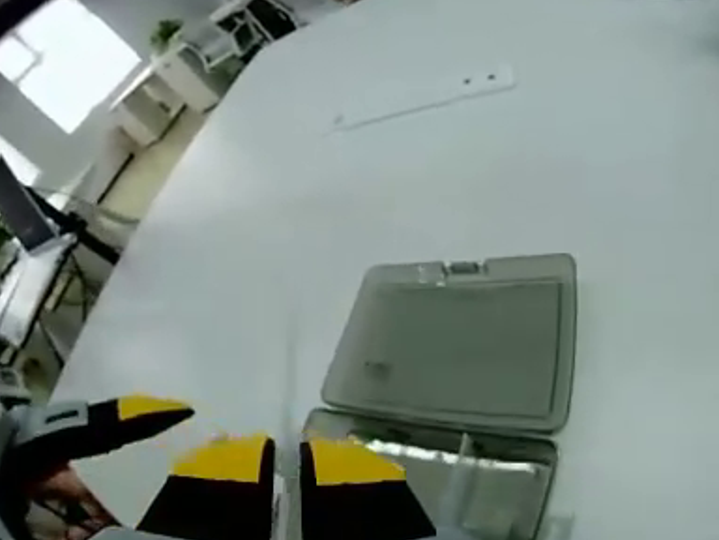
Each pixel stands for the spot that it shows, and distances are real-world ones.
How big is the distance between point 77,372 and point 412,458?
61.0 cm

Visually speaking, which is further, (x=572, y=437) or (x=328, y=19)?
(x=328, y=19)

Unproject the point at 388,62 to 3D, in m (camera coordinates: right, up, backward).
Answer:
(0.058, 0.332, -0.583)

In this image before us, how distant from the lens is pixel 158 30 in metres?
3.22

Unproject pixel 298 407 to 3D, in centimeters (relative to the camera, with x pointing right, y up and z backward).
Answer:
(-4.8, -11.4, -31.3)

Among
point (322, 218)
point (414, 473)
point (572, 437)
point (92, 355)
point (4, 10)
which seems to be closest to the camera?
point (572, 437)

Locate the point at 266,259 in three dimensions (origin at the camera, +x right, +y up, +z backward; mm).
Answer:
(-106, 12, -447)

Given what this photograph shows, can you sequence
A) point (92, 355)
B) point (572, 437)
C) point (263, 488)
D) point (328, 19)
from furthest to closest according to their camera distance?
point (328, 19)
point (92, 355)
point (572, 437)
point (263, 488)

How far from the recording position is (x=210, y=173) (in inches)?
27.19

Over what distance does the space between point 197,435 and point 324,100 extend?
531 millimetres

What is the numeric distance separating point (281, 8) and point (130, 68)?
3.82m

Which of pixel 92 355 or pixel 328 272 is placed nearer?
pixel 328 272

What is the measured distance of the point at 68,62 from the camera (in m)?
3.50

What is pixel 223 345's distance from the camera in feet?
1.31

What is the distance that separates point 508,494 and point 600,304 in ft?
0.45

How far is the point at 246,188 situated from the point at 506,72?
407 mm

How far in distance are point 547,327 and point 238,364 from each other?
11.26 inches

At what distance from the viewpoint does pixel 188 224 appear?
616 mm

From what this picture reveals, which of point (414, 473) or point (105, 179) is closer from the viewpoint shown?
point (414, 473)

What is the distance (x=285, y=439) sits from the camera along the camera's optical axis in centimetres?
30.0

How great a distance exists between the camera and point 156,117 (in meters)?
4.00

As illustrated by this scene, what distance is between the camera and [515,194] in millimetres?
324

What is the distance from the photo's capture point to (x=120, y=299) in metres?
0.60
